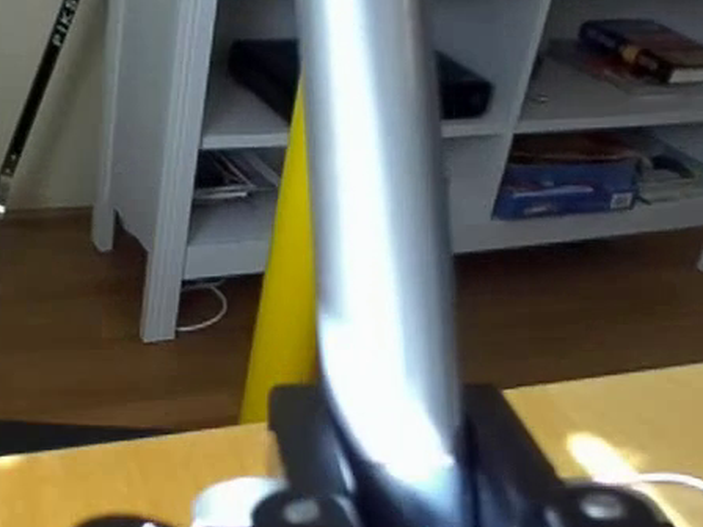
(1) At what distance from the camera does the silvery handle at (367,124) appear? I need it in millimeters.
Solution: 150
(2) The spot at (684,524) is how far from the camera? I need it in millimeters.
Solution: 326
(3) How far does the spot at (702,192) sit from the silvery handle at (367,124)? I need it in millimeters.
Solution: 2129
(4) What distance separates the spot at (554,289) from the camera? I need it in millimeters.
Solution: 2123
